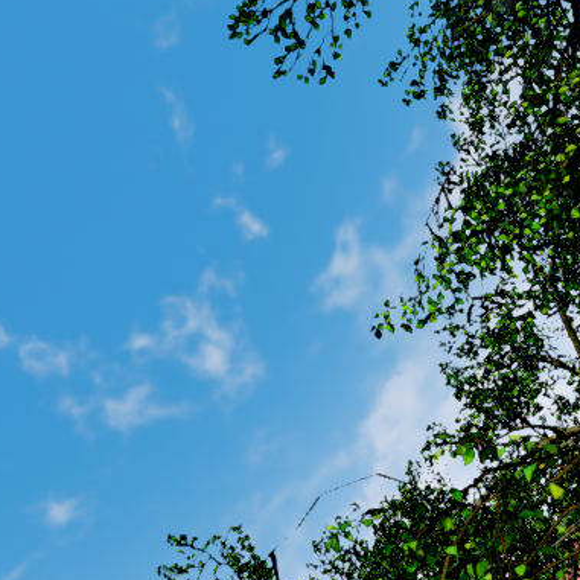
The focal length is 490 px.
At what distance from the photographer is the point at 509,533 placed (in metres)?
3.58

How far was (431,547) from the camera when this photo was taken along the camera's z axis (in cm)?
344

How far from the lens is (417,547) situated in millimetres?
3493

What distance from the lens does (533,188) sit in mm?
6116

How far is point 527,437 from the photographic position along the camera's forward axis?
3358 millimetres

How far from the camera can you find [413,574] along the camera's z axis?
2.88 meters

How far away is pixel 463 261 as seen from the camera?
22.0 feet

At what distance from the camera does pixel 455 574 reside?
135 inches

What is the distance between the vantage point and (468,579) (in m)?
2.98
